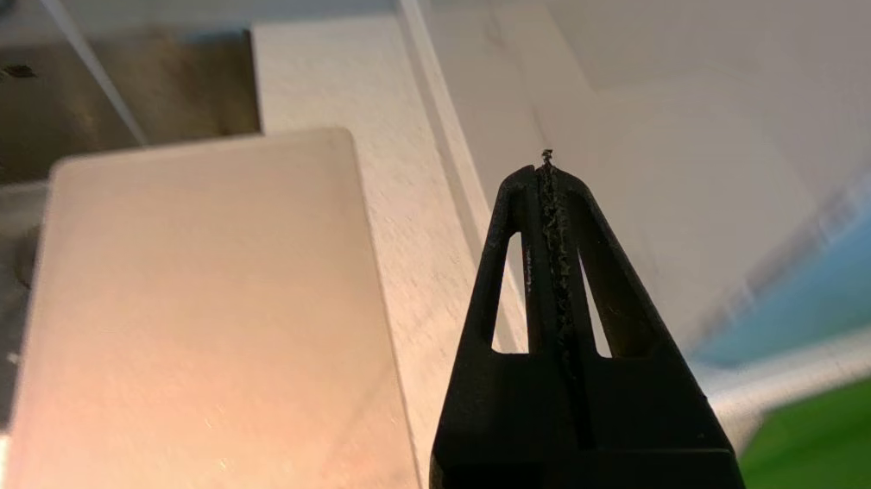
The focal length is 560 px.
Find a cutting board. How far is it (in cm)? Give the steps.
Position in the image: (205, 307)
Endpoints: (28, 324), (385, 315)
Size in the image = sqrt((385 - 28)^2 + (324 - 315)^2) = 357 px
Real size ≈ 24.6 cm
Depth = focal length * real size / size in the image = 560 * 24.6 / 357 = 38.6 cm
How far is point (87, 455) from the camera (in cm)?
34.0
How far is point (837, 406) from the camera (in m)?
0.449
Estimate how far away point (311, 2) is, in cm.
65.7
